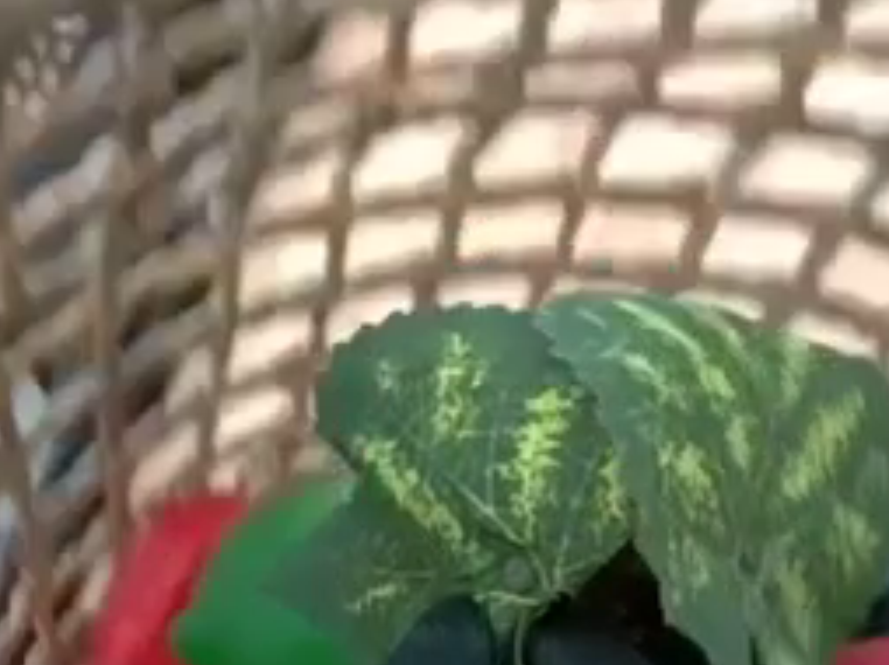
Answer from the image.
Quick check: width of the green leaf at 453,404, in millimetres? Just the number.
20

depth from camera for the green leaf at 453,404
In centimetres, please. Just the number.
10.3

